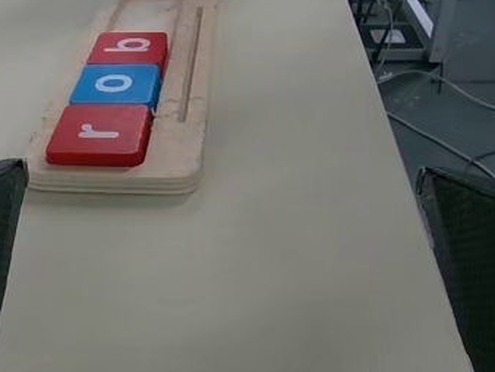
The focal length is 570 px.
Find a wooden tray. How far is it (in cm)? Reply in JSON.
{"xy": [179, 12], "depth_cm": 27.8}
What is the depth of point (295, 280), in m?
0.147
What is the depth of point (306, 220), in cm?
16.6
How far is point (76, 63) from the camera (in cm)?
23.5
